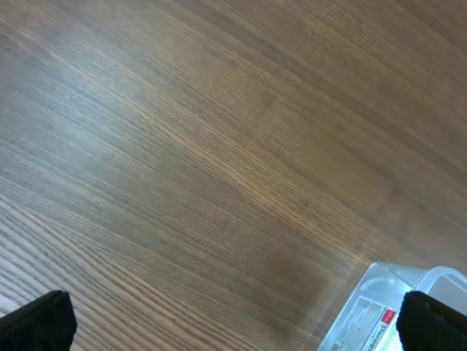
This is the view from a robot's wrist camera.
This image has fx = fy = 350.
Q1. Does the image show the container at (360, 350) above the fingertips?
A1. Nope

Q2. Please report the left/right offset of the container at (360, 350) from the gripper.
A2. Right: 10 centimetres

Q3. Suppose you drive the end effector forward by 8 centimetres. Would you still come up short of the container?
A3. Yep

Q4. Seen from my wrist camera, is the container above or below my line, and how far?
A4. Down: 16 centimetres

